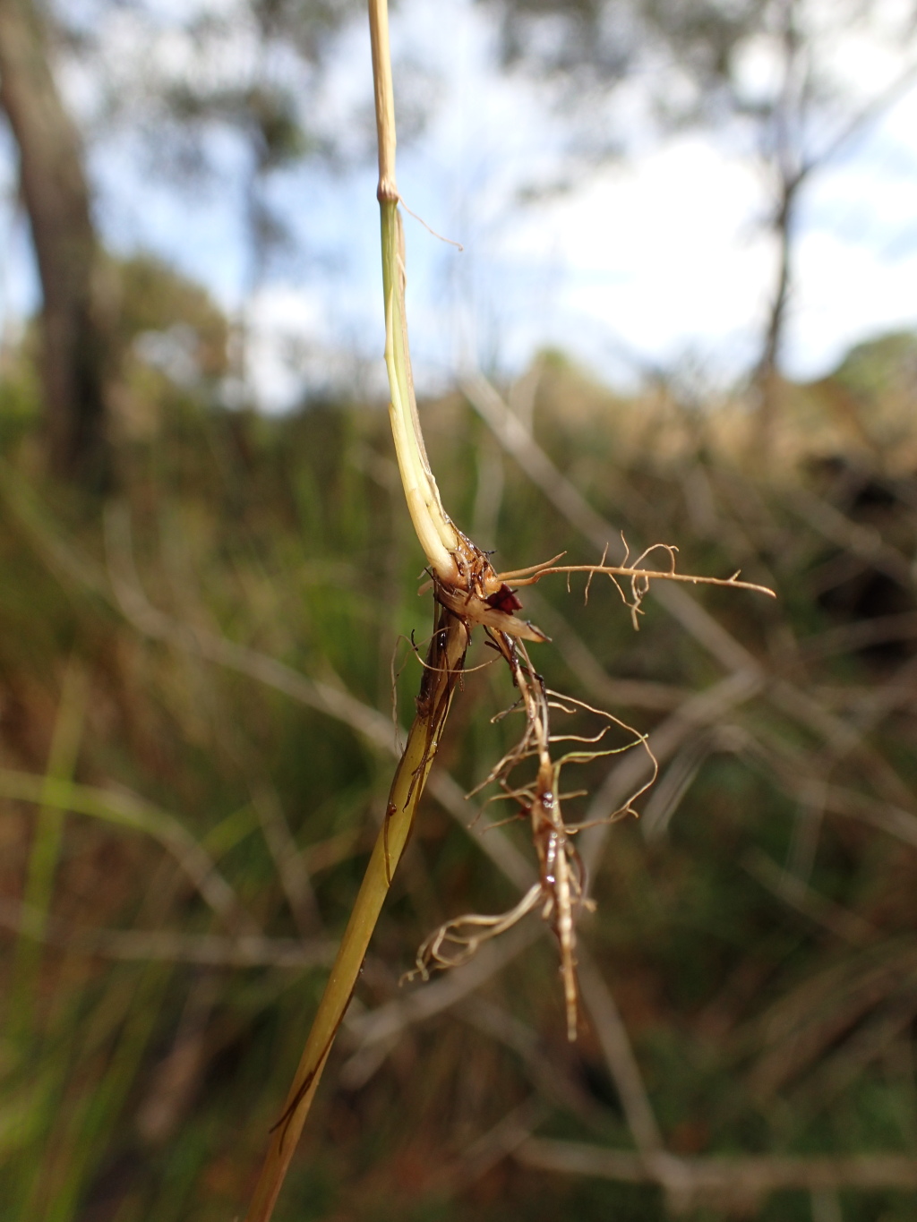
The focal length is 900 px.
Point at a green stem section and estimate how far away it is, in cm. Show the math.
Position in the image: (405, 412)
Edge pixels: (379, 203), (441, 581)
Size in the image = sqrt((441 - 379)^2 + (581 - 203)^2) = 383 px
Actual size ≈ 4.0 cm
Depth = focal length * actual size / size in the image = 900 * 4.0 / 383 = 9.4 cm
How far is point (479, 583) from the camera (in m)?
0.10
